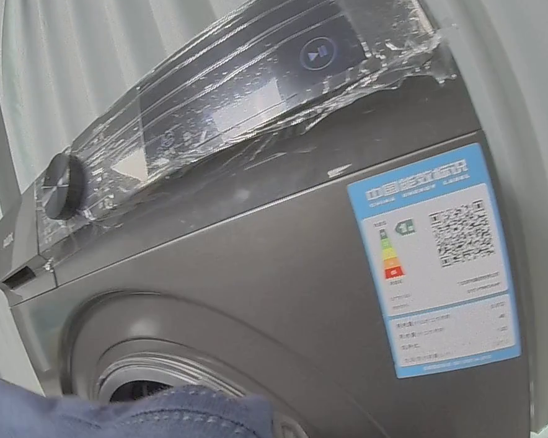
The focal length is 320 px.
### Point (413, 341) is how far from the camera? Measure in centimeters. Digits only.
16

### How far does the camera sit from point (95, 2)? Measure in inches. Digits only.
38

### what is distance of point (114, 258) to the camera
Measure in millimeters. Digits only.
247

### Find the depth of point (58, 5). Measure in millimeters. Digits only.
1034

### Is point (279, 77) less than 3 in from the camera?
No

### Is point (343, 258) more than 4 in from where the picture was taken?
Yes

